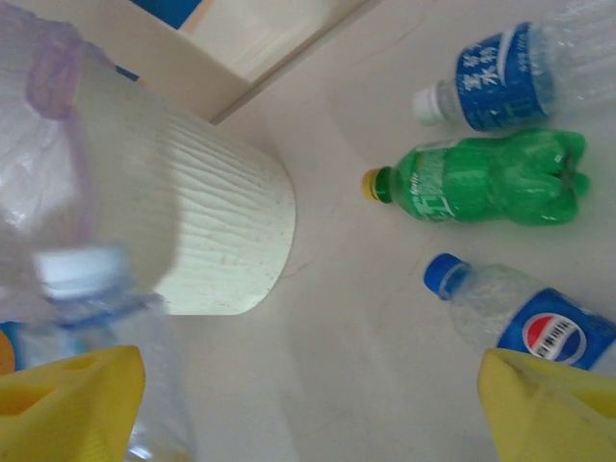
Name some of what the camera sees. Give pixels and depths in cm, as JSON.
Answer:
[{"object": "green bottle", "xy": [481, 184], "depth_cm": 23.6}, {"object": "red-white-blue roundel", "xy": [539, 332], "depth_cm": 19.7}, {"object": "blurred white-capped bottle", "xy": [82, 279], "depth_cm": 15.8}, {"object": "blue-labelled bottle", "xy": [500, 78], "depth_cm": 24.0}]

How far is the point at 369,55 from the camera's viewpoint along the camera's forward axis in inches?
16.49

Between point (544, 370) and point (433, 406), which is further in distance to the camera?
point (433, 406)

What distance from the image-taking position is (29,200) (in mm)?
250

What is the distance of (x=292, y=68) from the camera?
0.521m

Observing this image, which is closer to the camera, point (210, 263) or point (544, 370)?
point (544, 370)

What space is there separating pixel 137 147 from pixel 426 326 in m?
0.274

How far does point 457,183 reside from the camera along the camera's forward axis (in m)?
0.247

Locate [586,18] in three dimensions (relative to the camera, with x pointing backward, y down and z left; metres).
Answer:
(-0.211, -0.119, -0.158)

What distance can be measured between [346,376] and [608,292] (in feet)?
0.695

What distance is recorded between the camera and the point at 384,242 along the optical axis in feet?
1.142

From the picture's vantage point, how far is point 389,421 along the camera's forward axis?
30.5cm

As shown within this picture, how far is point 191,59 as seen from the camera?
559mm

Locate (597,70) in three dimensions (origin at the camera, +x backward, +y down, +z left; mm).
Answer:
(-217, -93, -168)

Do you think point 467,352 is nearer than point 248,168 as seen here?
Yes

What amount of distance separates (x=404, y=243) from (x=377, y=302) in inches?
2.27

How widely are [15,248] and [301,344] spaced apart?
10.22 inches

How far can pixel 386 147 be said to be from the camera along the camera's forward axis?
14.61 inches
